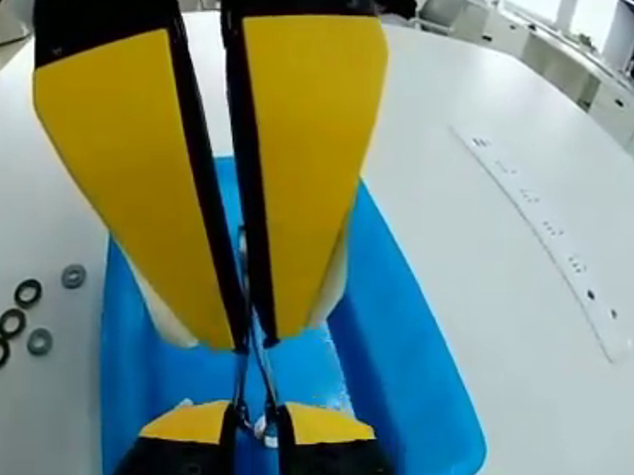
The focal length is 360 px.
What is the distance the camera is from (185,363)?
149 mm

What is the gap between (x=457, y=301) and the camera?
0.21 metres

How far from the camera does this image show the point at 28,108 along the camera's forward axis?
0.28 m

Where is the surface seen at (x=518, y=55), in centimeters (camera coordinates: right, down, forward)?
(168.8, -144.1, 232.8)

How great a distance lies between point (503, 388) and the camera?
0.17 metres

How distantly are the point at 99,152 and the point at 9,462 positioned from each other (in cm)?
16.5

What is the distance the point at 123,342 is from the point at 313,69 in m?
0.12

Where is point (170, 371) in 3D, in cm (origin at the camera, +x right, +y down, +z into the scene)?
(-6.4, 6.1, 14.5)

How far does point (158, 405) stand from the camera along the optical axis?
0.431 feet

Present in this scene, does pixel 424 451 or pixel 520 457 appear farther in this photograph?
pixel 520 457

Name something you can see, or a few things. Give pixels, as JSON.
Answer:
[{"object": "tweezers", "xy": [241, 378]}]

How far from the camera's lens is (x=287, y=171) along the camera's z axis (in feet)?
0.15

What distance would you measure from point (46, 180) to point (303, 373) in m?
0.23

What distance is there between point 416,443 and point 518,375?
0.10 m

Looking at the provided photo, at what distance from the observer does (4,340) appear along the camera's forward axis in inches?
5.11

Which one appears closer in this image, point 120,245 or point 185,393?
point 120,245

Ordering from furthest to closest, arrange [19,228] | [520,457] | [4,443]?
[19,228]
[520,457]
[4,443]

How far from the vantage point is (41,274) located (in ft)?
0.53
